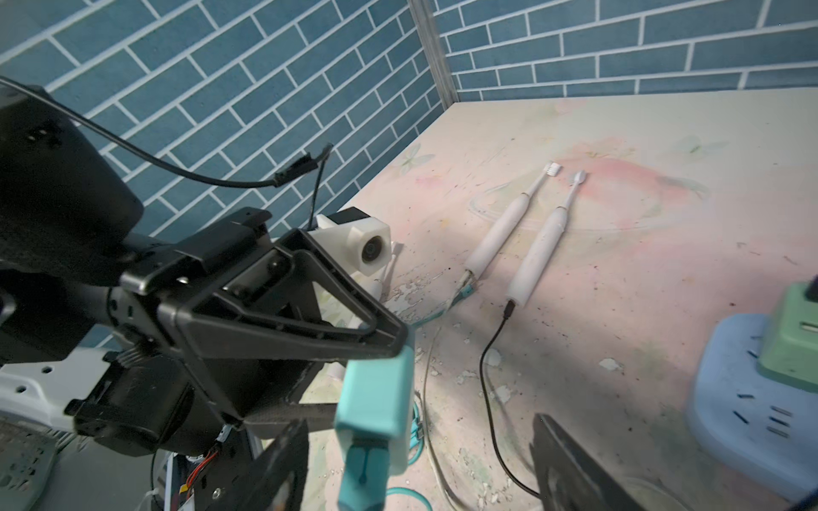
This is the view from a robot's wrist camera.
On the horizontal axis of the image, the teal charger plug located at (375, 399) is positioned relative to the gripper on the left.
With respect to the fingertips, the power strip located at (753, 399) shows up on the right side of the frame.
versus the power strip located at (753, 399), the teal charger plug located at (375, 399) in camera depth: closer
